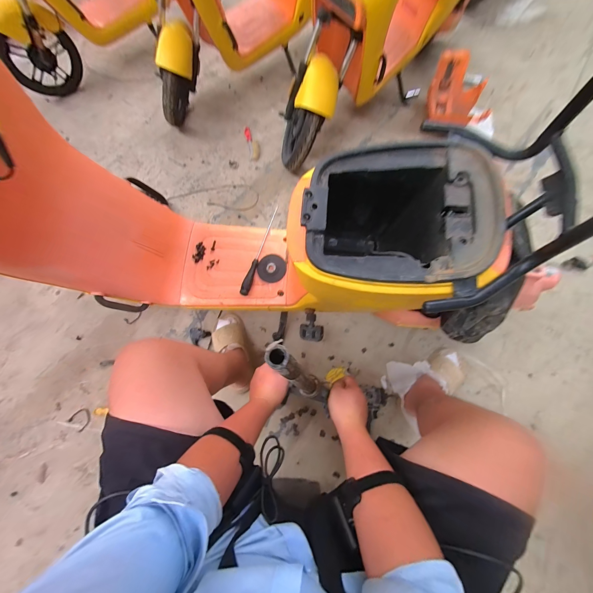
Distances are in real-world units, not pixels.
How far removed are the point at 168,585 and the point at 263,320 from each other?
2.617 ft

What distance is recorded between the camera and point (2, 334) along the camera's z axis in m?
0.981

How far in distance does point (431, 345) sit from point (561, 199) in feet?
2.246

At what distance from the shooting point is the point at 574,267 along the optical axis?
1.054 m

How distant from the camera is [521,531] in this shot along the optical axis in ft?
1.130

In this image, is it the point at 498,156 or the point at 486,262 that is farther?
the point at 498,156

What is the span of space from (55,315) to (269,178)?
107.4 cm

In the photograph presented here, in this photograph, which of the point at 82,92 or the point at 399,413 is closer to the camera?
the point at 399,413

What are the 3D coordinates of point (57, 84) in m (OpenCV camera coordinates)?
(-1.498, -1.327, 1.662)

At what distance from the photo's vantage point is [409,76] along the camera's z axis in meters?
1.590

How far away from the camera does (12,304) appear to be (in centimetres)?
104.0

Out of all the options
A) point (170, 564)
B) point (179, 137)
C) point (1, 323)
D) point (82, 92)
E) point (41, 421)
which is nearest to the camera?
point (170, 564)

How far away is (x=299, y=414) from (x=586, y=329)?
106.8cm

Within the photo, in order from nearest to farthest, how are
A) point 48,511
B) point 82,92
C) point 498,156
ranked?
point 498,156, point 48,511, point 82,92

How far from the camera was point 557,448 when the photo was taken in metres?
0.842

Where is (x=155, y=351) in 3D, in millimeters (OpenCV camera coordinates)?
(-246, 95, 461)

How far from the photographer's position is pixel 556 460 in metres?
0.825

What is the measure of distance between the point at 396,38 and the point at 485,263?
1.591 meters

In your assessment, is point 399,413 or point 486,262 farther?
point 399,413

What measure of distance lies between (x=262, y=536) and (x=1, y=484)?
101.7cm

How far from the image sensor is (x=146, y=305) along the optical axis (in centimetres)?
73.6

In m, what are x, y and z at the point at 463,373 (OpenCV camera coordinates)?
(0.562, 0.259, 0.891)

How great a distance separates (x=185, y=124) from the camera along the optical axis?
1518 millimetres
